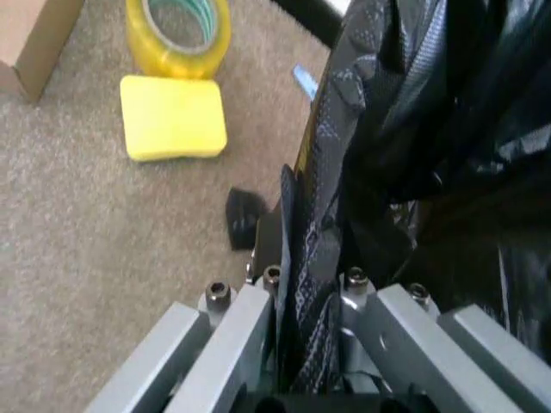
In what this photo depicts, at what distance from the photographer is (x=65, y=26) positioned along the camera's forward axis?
28.7 cm

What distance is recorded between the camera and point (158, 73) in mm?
323

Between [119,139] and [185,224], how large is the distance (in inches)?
4.00

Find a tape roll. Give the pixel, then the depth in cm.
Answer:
[178, 29], 34.9 cm

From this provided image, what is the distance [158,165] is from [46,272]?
0.133 metres

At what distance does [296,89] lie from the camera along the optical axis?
447 mm

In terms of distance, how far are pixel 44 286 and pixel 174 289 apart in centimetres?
11.7

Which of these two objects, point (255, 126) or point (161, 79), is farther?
point (255, 126)

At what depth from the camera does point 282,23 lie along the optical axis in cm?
44.8

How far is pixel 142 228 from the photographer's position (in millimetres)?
308

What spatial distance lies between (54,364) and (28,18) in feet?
0.755

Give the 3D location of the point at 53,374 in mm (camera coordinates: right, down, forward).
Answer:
(-203, 114, 254)

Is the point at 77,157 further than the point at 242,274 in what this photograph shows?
No

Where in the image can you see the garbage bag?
(413, 113)

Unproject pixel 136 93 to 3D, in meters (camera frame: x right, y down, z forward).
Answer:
(-0.150, -0.093, 0.300)

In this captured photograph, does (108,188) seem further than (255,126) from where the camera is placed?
No

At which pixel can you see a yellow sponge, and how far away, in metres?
(172,116), 0.319 metres

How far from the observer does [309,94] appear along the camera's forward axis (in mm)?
455

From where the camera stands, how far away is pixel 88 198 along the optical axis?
0.943 ft

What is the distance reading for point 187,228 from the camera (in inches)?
13.13
